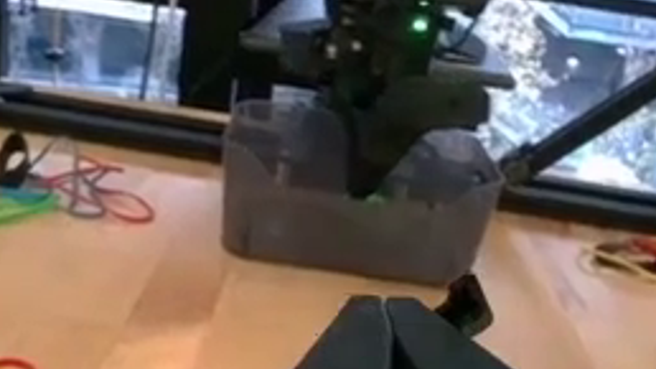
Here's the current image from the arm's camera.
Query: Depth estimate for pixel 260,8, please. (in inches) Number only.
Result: 42.8
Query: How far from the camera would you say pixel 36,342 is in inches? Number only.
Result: 16.9
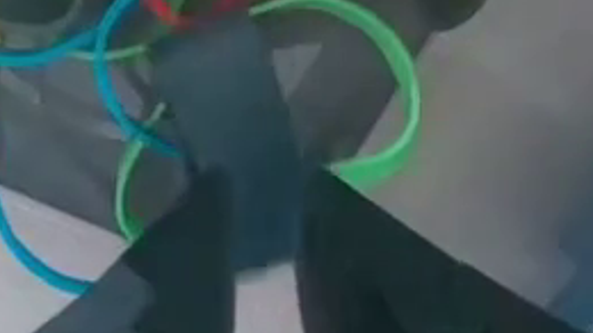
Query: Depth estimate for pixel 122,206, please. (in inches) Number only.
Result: 6.1
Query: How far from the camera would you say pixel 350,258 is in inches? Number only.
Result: 3.3
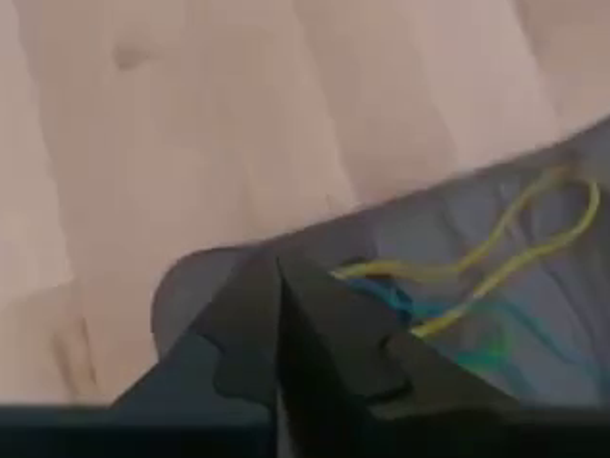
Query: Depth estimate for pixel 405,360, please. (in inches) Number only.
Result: 2.8
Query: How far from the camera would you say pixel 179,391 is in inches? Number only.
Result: 2.4
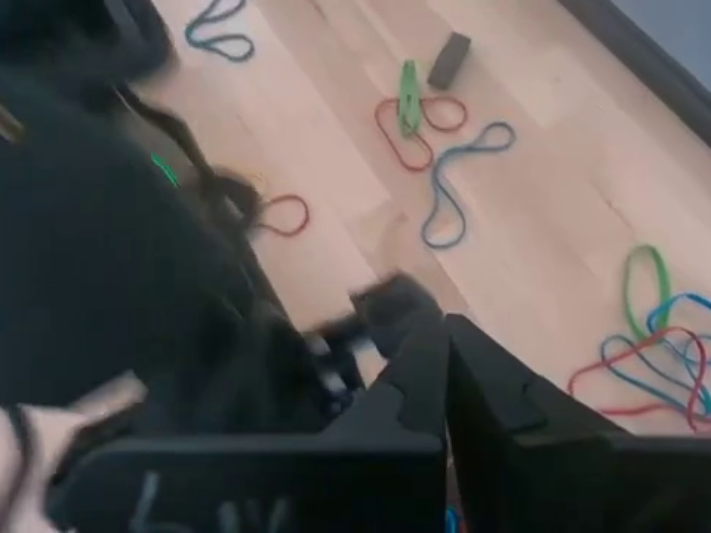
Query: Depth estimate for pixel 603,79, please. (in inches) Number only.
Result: 16.0
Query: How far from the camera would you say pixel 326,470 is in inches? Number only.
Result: 1.3
